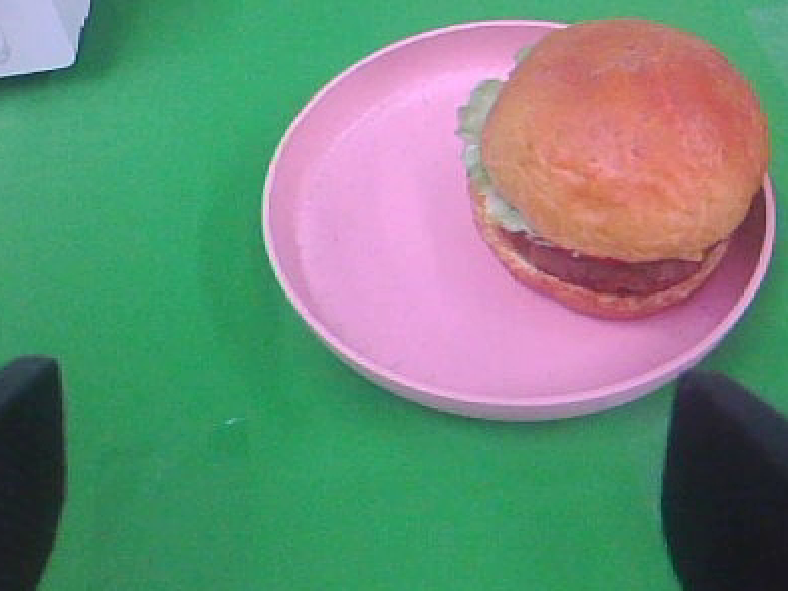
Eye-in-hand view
How much further along its pointing direction must the tool tip go to reach the level of the burger at (x=620, y=165)? Round it. Don't use digits.
twenty centimetres

Measure the sideways offset of the burger at (x=620, y=165) from the jaws. Round it. Don't use digits.
eight centimetres right

